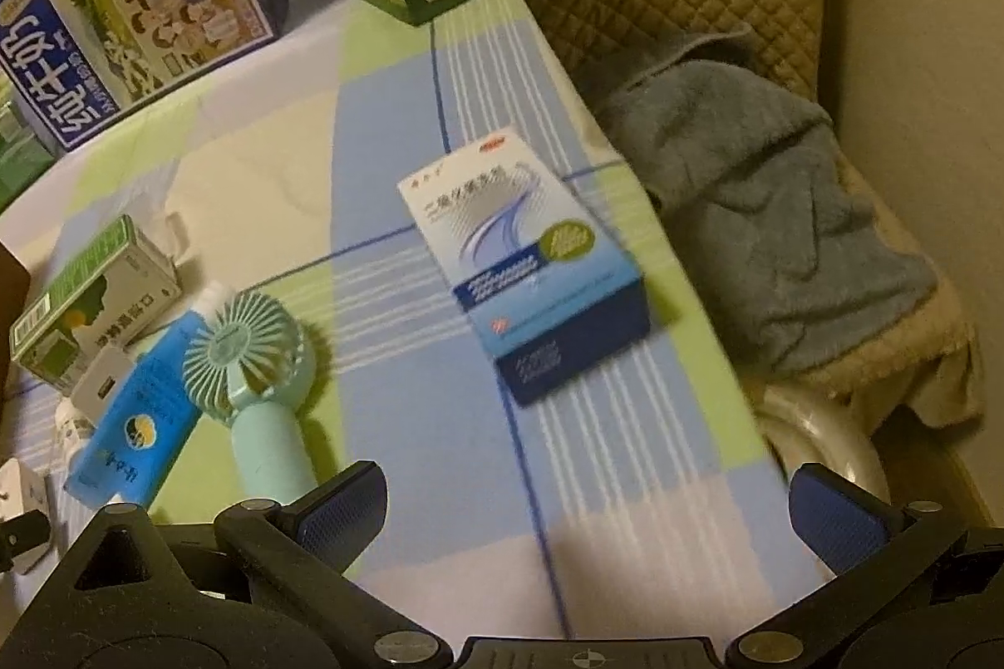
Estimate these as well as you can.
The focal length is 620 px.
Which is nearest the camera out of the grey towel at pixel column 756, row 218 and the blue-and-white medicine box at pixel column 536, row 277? That would be the blue-and-white medicine box.
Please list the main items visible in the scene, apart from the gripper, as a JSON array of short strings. ["blue-and-white box", "handheld fan", "blue tube", "green-and-white box", "milk carton box", "grey towel", "patterned tablecloth", "tan quilted cover"]
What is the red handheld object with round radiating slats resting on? The handheld object with radiating slats is pale green rather than red, and it is resting on a patterned cloth.
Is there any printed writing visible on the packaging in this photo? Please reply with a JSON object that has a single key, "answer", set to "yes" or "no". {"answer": "yes"}
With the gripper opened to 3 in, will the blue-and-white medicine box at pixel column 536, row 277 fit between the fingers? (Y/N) Y.
